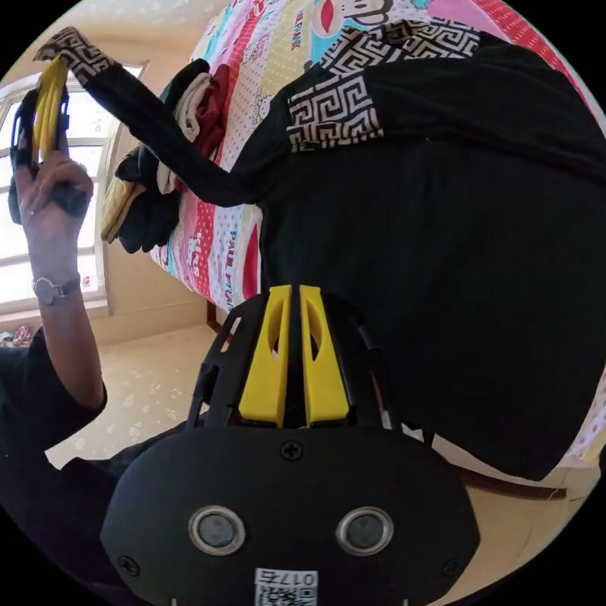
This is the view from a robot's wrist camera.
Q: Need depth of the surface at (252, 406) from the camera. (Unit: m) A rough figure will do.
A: roughly 0.06 metres
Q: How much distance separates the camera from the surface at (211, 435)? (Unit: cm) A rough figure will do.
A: roughly 5 centimetres
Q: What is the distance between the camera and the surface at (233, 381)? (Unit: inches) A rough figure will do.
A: roughly 3 inches
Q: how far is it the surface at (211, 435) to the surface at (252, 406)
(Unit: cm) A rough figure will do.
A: roughly 2 centimetres
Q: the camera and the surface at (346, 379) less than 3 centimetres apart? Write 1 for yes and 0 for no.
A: 0
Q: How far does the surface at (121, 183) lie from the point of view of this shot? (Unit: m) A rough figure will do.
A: roughly 0.36 metres
